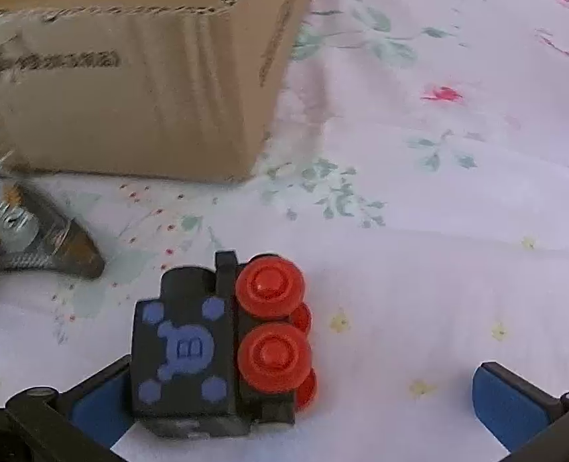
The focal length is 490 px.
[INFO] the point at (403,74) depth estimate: 22.9 centimeters
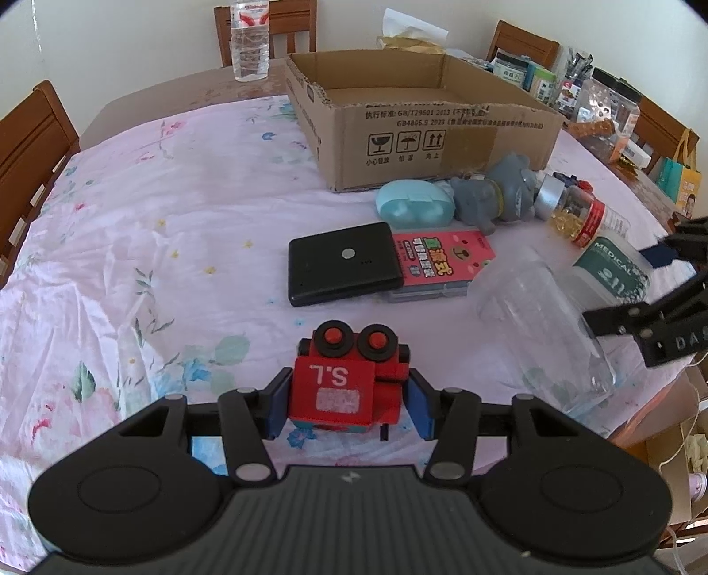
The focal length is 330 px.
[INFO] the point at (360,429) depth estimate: 13.5 centimeters
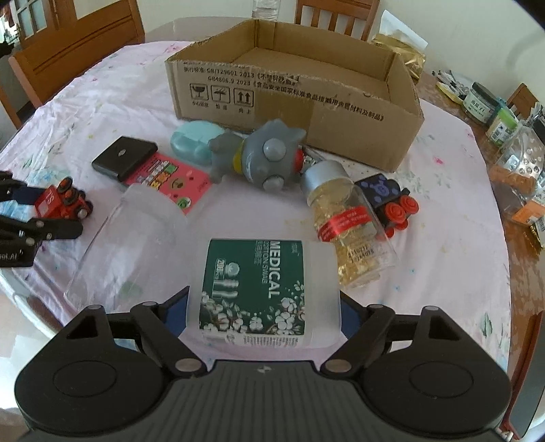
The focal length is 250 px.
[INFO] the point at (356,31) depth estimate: 86.5 centimeters
